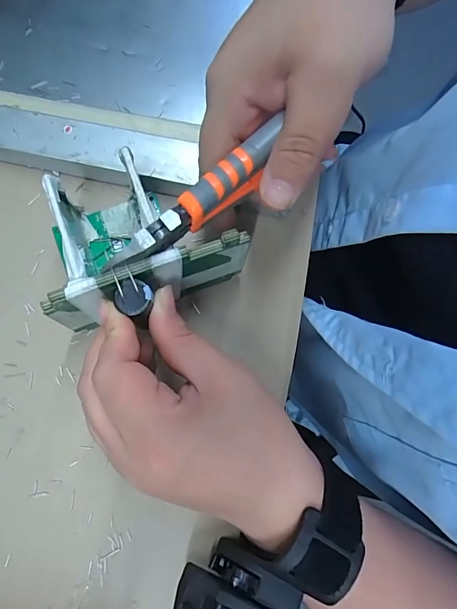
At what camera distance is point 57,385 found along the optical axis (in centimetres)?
22.7

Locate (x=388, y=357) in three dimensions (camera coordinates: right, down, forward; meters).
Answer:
(0.070, 0.023, 0.181)

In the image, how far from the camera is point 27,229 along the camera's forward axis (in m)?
0.247

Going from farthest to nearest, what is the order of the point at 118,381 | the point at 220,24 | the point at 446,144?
the point at 220,24
the point at 446,144
the point at 118,381

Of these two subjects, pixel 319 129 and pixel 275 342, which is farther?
pixel 275 342

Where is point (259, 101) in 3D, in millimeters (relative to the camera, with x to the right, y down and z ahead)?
(13, -87, 168)

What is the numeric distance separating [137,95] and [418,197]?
198 mm

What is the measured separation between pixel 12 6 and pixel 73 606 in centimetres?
40.2

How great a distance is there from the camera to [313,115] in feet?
0.510

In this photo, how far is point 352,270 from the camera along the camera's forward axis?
0.248 metres

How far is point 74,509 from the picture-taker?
0.214 metres

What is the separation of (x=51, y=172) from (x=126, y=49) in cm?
11.0

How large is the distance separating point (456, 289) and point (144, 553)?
0.668 ft

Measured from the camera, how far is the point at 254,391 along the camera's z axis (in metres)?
0.182

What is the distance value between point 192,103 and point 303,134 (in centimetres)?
14.6

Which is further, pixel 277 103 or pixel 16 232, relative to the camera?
pixel 16 232

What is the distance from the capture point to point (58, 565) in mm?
209

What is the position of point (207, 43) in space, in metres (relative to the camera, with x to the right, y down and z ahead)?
(-0.016, -0.192, 0.284)

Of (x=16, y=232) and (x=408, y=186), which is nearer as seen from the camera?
(x=408, y=186)

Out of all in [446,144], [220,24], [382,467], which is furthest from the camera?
[220,24]

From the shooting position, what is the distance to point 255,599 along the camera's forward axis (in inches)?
7.17

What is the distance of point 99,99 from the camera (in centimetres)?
26.8

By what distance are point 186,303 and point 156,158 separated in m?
0.093
